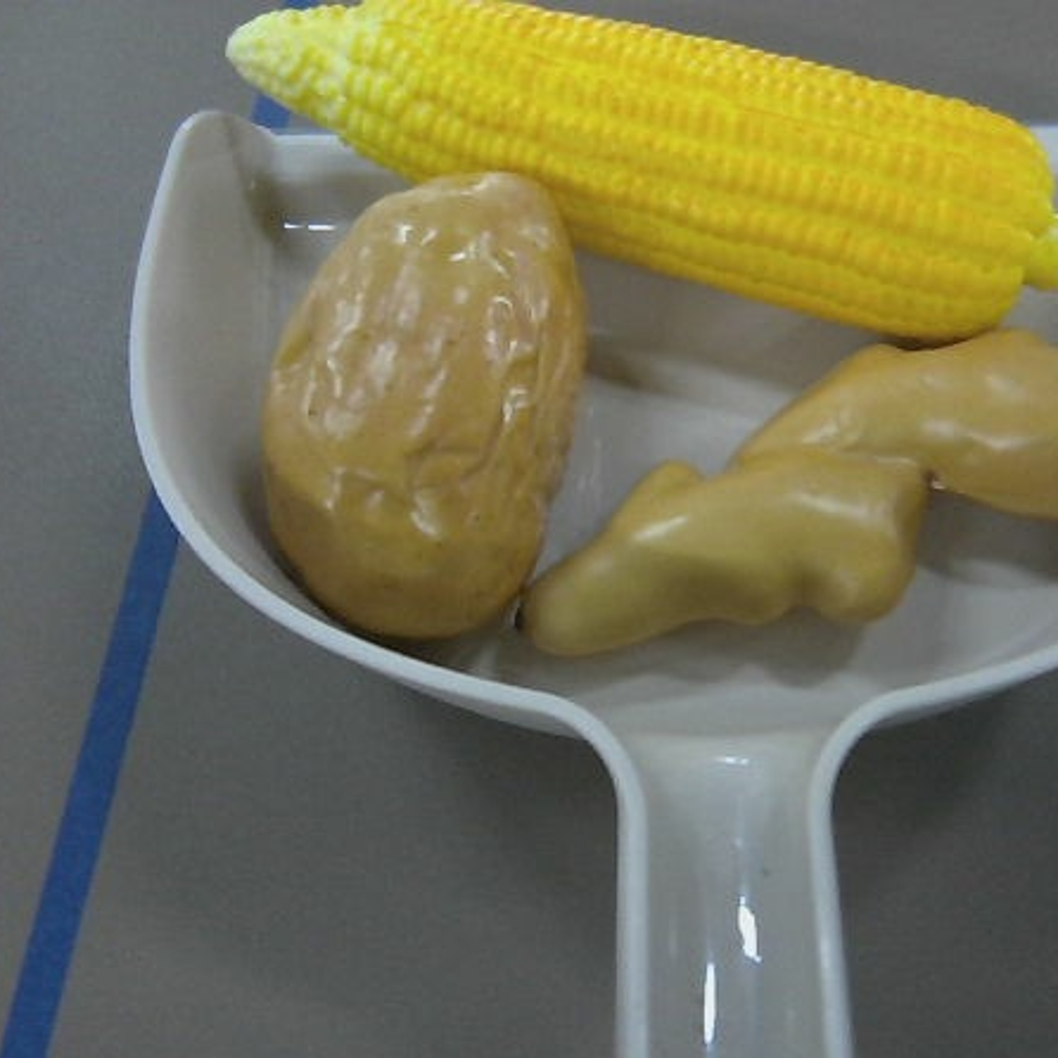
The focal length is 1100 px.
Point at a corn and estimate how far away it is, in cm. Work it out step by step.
Position in the image: (826, 190)
Edge pixels: (673, 274), (732, 47)
Span in the image = sqrt((732 - 673)**2 + (274 - 47)**2) = 235 px
True span ~ 4.8 cm
Distance from the camera = focal length * true span / span in the image = 1100 * 4.8 / 235 = 22.5 cm
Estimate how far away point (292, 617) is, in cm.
18.0
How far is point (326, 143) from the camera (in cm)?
24.7
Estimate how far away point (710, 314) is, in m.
0.251
